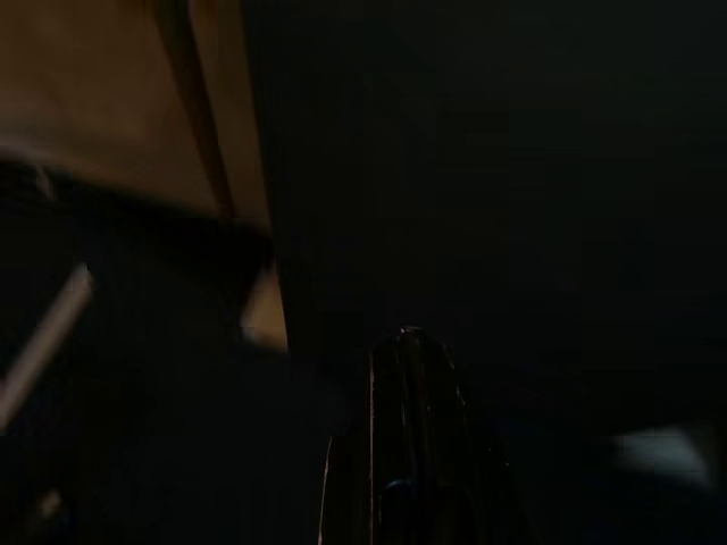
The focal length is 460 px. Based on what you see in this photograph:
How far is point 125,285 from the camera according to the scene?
79.4 centimetres

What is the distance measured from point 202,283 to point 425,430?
79.0 centimetres

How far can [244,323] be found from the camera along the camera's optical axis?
2.560 feet

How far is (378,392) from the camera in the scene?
8.4cm

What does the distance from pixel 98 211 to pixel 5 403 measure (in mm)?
360

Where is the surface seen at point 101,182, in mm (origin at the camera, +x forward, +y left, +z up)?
(884, 511, 163)

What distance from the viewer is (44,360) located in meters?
0.704

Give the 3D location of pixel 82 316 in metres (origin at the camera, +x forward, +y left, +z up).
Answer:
(0.763, 0.474, -0.084)

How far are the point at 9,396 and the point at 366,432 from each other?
797 millimetres

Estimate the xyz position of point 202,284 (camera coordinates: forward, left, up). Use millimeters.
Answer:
(806, 285, -32)

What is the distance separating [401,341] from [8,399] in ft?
2.584

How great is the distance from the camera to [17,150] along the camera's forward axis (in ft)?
2.938

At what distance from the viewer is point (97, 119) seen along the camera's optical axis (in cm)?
86.0

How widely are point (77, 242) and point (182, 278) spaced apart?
20.8 cm

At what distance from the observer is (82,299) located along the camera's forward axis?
0.764m

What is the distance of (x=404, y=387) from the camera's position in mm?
84

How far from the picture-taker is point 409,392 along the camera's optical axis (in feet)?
0.270

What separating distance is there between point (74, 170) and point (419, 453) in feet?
3.368
